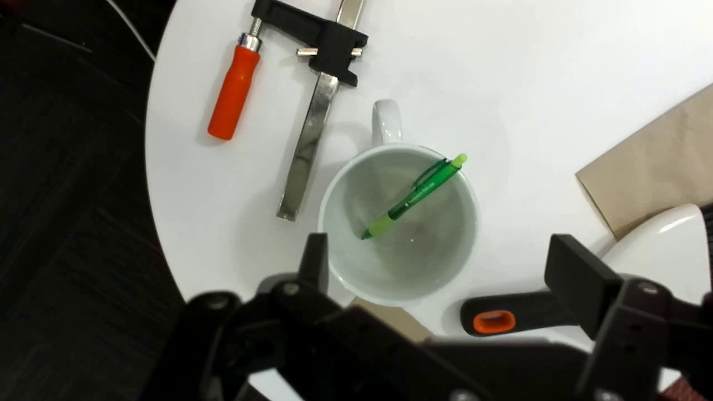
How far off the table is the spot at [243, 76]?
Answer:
It's 1.7 centimeters up.
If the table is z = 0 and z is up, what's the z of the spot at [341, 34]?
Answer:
It's 2.0 centimeters up.
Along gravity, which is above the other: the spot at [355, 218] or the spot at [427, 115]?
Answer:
It's the spot at [355, 218].
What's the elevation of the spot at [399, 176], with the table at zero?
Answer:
It's 2.7 centimeters up.
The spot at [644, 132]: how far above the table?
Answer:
It's 0.0 centimeters up.
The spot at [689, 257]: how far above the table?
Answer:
It's 2.2 centimeters up.
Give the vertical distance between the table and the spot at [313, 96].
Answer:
Its height is 1.6 centimeters.
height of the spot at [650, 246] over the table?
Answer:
Its height is 2.4 centimeters.
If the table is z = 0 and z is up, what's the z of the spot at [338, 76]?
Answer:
It's 1.9 centimeters up.
